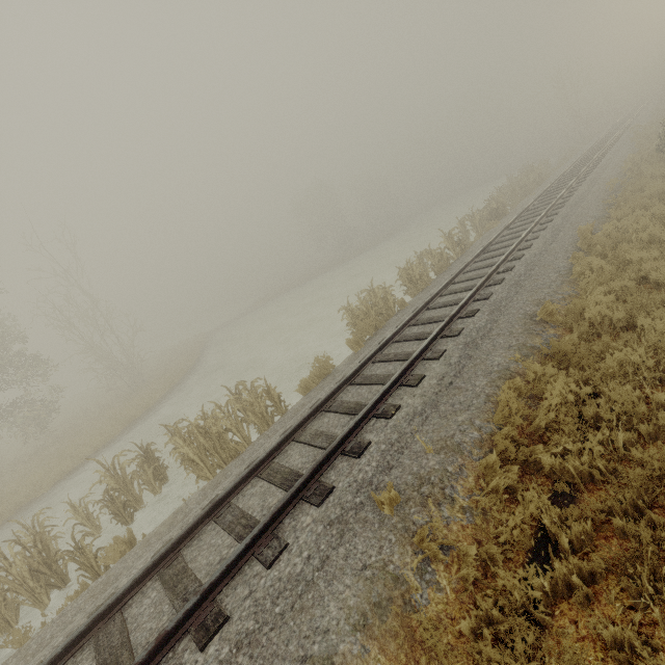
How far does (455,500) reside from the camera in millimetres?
4309

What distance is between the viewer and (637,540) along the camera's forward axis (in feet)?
10.0

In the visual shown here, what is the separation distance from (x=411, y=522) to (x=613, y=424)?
108 inches

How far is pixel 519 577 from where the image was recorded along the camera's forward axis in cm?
325

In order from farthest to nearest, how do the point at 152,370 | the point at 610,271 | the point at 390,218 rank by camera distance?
the point at 390,218
the point at 152,370
the point at 610,271

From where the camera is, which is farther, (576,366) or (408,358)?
(408,358)

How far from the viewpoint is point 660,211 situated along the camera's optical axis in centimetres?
927

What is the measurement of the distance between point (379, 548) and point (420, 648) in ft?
3.17

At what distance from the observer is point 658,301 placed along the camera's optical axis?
6199 millimetres

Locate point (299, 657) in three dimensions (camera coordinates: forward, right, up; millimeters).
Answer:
(3344, -329, -3265)

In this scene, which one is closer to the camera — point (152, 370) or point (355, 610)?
point (355, 610)

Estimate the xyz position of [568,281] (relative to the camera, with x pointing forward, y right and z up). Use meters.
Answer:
(8.52, 6.05, 1.32)

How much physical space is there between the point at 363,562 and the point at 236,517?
2.49m

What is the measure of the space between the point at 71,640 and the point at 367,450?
4776 millimetres

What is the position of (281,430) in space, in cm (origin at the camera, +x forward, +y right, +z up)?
(778, -120, -230)

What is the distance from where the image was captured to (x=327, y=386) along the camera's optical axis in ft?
30.1

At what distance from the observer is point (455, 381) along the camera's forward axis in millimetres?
6469

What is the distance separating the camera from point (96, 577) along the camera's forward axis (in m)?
6.67

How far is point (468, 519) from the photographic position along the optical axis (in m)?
4.12

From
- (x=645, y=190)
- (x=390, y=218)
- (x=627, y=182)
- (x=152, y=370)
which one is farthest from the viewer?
(x=390, y=218)

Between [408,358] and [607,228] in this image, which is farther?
[607,228]
